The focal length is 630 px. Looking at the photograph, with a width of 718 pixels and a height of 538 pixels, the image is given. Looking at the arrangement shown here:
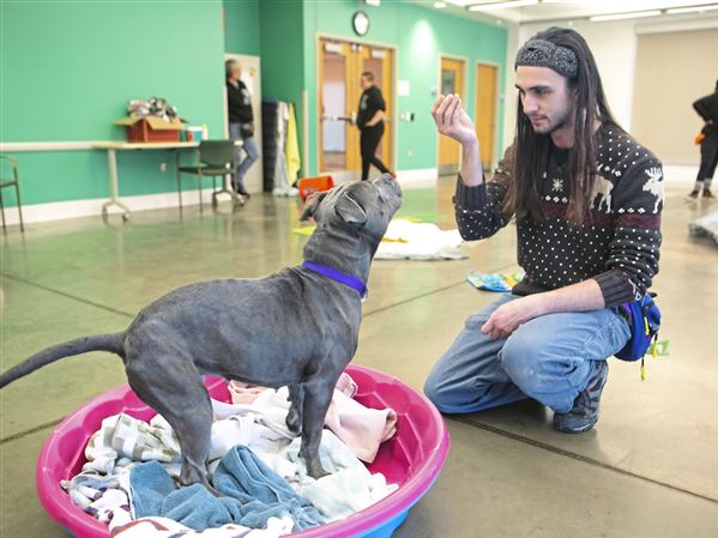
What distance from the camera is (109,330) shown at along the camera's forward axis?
2.99 m

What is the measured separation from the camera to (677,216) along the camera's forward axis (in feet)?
23.2

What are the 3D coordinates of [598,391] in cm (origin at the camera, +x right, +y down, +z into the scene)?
(76, 39, 199)

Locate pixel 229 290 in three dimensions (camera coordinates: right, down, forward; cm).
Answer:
(-29, 5, 140)

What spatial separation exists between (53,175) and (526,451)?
6228mm

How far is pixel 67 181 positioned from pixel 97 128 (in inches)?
26.1

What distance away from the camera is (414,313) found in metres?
3.30

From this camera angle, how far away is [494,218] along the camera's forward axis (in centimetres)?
213

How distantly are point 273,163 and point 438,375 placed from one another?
24.9ft

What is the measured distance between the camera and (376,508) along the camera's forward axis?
1.27 meters

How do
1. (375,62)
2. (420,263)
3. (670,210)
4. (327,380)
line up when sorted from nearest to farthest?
1. (327,380)
2. (420,263)
3. (670,210)
4. (375,62)

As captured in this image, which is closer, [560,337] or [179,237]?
[560,337]

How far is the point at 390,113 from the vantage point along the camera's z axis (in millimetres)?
11398

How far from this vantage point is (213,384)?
6.89 ft

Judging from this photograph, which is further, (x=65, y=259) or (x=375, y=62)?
(x=375, y=62)

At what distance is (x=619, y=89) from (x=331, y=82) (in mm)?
6705

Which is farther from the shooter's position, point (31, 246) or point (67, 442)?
point (31, 246)

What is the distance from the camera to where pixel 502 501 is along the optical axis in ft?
5.37

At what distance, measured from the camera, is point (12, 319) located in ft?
10.4

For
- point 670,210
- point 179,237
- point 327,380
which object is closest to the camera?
point 327,380

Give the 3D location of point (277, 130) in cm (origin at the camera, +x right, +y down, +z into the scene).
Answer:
(-120, -204, 922)

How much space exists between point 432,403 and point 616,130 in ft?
3.29

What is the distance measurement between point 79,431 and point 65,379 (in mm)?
822
